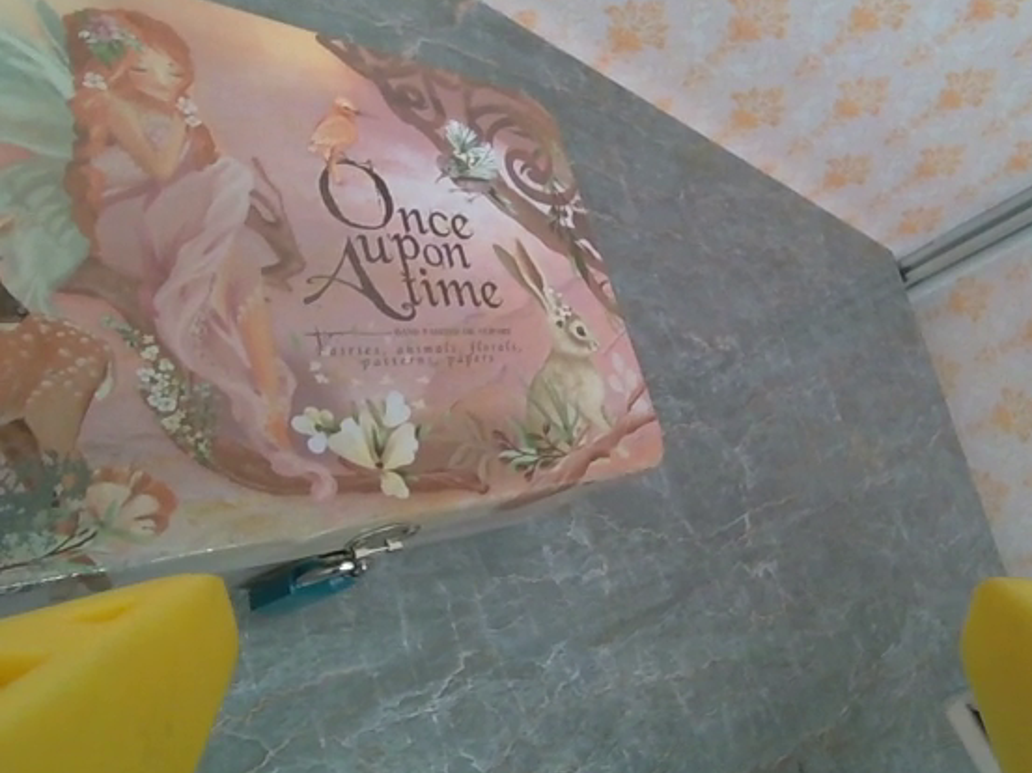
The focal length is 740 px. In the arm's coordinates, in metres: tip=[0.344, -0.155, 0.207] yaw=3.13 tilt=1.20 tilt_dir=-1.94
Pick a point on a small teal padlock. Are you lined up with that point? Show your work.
Small teal padlock: pixel (305, 581)
Spot straight below the gripper: (162, 746)
Gap right in the image ≈ 0.016 m
Gap up in the image ≈ 0.042 m
Image right, in the arm's axes = (cos(yaw), sin(yaw)) = (cos(3.13), sin(3.13)) = (-1.000, 0.012)
Image up, in the arm's axes = (-sin(yaw), cos(yaw)) = (-0.012, -1.000)
Move = gap right × image right + gap up × image up = 0.016 × (-1.000, 0.012) + 0.042 × (-0.012, -1.000) = (-0.017, -0.042) m
Goal = tip + move = (0.344, -0.155) + (-0.017, -0.042) = (0.327, -0.197) m
Length of the move = √((-0.017)² + (-0.042)²) = 0.045 m
Lined up (within 0.02 m)? 0.045 ≥ 0.02, so no
